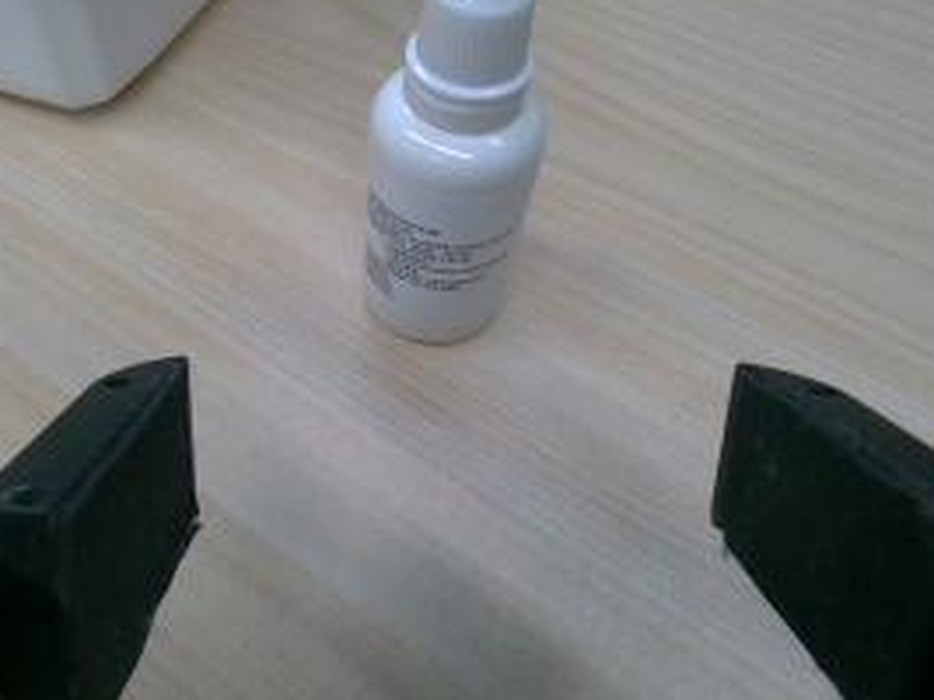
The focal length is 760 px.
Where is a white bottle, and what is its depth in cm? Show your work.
Position in the image: (456, 110)
Endpoints: (372, 134), (543, 134)
Size in the image = 543 - 372 = 171 px
Real size ≈ 2.9 cm
Depth = focal length * real size / size in the image = 760 * 2.9 / 171 = 12.9 cm
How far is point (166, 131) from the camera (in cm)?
19.9
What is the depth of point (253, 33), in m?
0.22
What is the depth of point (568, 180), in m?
0.20
